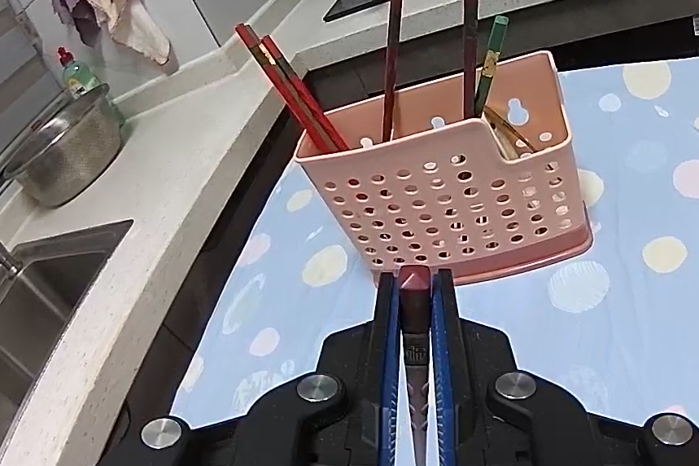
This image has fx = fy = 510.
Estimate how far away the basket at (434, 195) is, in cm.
36.3
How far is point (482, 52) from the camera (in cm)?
77.3
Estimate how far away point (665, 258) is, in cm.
33.4
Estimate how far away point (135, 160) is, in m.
0.745
